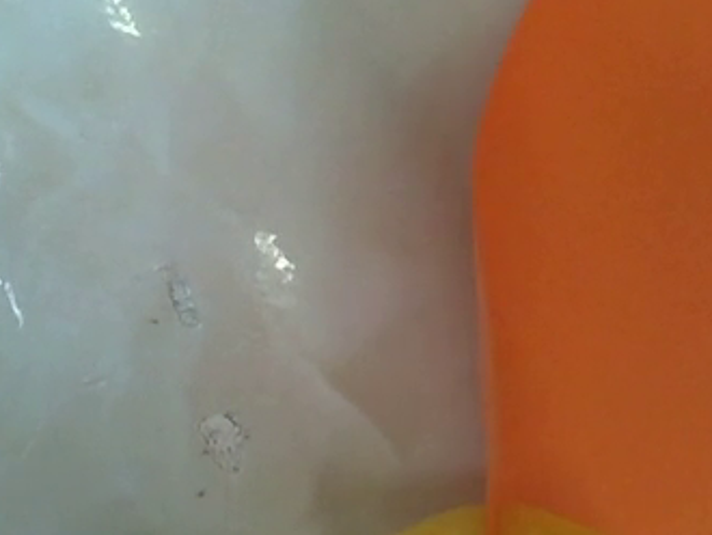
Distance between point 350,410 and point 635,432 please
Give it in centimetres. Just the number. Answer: 3.7
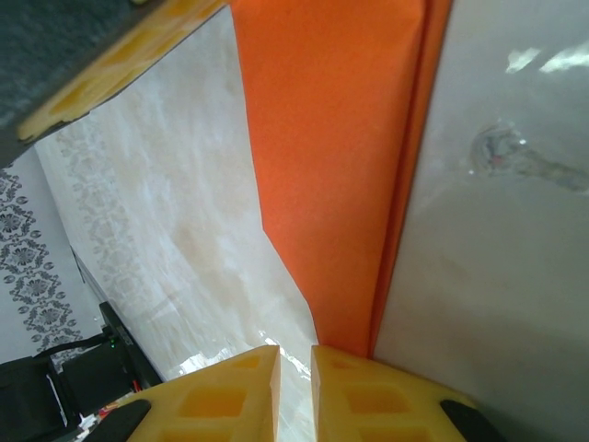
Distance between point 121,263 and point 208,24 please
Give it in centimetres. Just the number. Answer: 24.6
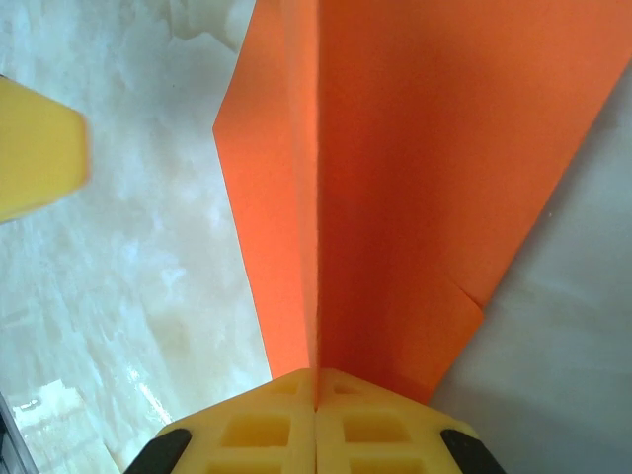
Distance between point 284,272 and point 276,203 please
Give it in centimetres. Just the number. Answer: 1.8
